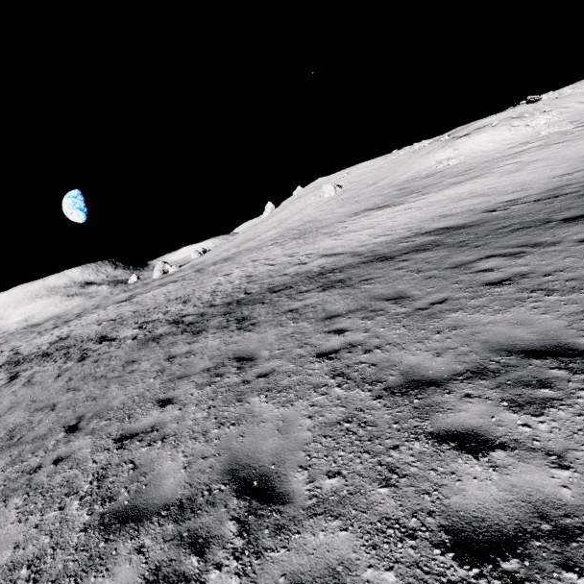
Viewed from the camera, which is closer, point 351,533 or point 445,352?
point 351,533

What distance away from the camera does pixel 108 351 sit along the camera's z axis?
14358 millimetres

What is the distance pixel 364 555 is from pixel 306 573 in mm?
497

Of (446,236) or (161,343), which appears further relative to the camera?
(446,236)

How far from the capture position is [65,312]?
66131mm

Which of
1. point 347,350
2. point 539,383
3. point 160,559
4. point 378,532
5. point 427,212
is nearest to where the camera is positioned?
point 378,532

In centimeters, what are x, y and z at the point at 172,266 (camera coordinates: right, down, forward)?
(-2805, -595, 7282)

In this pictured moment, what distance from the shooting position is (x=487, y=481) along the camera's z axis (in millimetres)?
2686

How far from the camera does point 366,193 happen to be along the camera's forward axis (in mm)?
41675

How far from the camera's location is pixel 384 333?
6.21 metres

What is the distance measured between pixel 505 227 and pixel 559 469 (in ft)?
35.6

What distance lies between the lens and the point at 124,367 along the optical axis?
10.6 metres

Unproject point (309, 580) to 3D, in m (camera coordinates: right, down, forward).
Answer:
(0.14, 2.32, 2.44)

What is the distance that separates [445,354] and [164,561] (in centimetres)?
439

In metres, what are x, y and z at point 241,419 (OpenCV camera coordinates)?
(-0.82, 2.09, 5.03)

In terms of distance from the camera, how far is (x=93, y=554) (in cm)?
344

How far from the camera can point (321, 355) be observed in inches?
246

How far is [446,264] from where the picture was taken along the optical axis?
925cm

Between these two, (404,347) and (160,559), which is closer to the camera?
(160,559)

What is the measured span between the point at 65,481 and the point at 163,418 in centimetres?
166

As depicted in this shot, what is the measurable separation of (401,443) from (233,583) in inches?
81.7

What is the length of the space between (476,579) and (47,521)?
17.3ft

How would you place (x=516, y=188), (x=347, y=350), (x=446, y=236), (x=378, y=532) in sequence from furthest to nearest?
1. (x=516, y=188)
2. (x=446, y=236)
3. (x=347, y=350)
4. (x=378, y=532)
